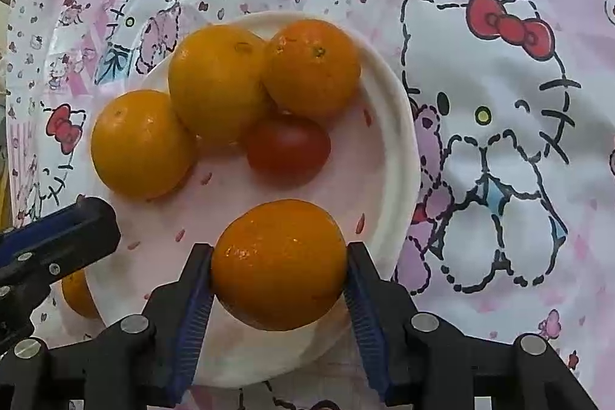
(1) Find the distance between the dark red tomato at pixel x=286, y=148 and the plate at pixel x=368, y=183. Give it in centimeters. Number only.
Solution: 3.9
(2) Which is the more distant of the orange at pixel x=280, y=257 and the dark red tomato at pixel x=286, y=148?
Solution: dark red tomato
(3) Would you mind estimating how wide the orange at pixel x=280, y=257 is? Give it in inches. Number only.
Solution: 1.5
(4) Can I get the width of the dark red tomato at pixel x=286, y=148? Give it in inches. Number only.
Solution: 1.5
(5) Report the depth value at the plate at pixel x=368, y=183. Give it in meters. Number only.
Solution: 0.158
